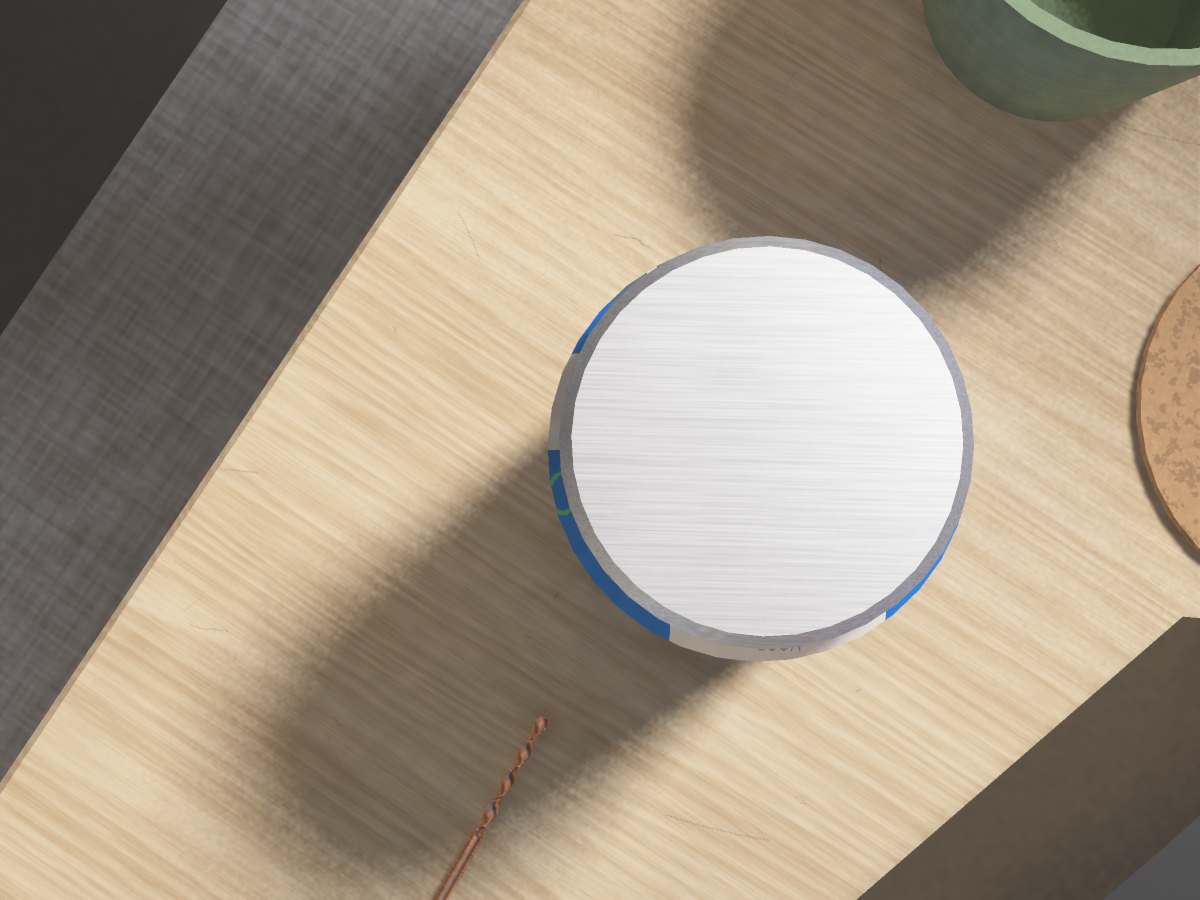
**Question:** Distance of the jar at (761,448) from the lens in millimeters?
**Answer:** 272

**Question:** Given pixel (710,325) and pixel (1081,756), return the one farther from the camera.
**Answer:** pixel (1081,756)

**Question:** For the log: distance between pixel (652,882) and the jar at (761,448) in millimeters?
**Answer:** 163

